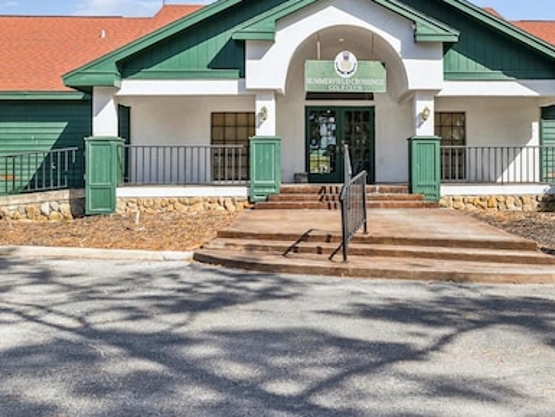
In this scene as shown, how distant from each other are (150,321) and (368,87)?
9.44 meters

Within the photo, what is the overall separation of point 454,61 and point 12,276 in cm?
1059

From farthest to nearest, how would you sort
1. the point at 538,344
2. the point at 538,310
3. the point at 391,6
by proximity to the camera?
the point at 391,6
the point at 538,310
the point at 538,344

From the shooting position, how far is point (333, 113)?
16.7 metres

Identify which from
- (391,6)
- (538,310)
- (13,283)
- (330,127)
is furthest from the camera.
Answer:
(330,127)

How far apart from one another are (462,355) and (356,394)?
3.81ft

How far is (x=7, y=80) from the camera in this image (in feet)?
55.6

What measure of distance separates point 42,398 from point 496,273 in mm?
5456

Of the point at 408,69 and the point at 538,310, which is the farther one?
the point at 408,69

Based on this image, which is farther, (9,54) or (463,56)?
(9,54)

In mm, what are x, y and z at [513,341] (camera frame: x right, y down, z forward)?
(1966, 1102, 5019)

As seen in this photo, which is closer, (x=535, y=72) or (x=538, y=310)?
(x=538, y=310)

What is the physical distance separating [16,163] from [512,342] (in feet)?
49.5

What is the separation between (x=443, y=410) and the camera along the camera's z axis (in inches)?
146

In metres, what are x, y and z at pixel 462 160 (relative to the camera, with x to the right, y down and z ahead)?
(5.34, -1.37, 17.22)

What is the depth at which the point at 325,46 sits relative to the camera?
614 inches

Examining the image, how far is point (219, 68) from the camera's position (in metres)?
14.2

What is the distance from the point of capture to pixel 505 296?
6.73 metres

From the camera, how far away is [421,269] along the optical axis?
787cm

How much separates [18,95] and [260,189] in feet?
23.8

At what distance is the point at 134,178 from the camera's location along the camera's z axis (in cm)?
1642

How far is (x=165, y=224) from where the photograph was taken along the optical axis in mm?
12331

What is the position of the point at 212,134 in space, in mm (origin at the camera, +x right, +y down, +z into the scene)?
(-1768, -2040, 16966)
